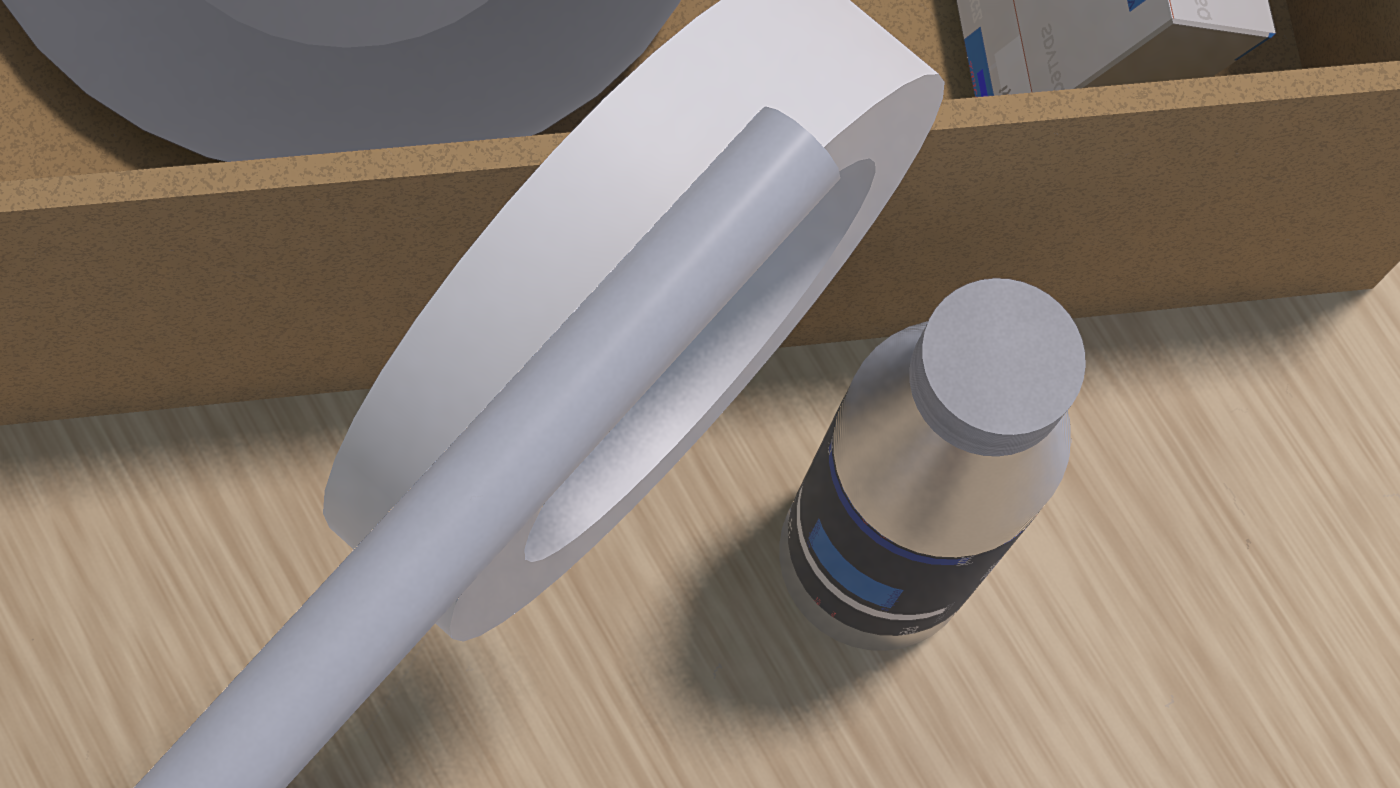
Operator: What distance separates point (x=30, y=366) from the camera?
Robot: 54.4 cm
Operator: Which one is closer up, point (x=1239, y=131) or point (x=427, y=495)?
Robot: Point (x=427, y=495)
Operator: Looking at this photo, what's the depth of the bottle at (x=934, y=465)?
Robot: 47.6 cm
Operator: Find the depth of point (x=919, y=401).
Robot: 46.5 cm
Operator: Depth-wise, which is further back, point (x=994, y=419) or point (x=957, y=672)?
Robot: Point (x=957, y=672)
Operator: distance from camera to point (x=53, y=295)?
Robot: 50.8 cm
